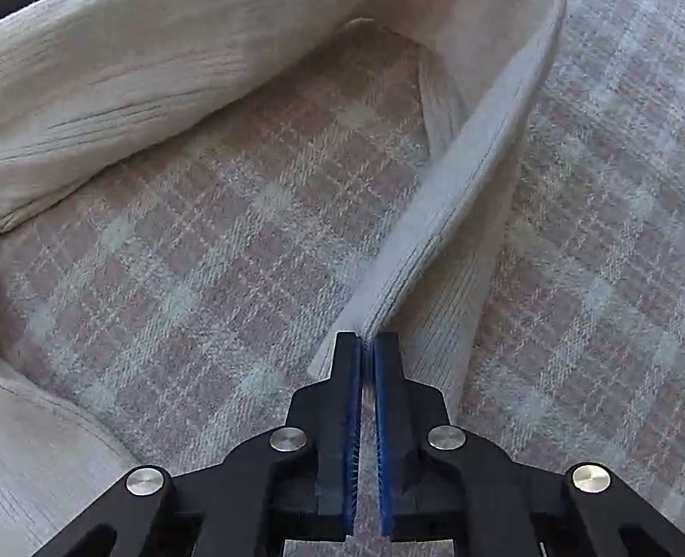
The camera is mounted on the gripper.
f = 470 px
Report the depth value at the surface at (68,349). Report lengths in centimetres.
about 16.5 centimetres
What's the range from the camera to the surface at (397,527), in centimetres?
about 7.0 centimetres
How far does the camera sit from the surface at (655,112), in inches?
about 7.3 inches
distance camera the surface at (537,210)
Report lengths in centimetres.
about 17.3 centimetres
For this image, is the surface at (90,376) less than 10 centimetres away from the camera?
no
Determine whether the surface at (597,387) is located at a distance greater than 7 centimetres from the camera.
yes
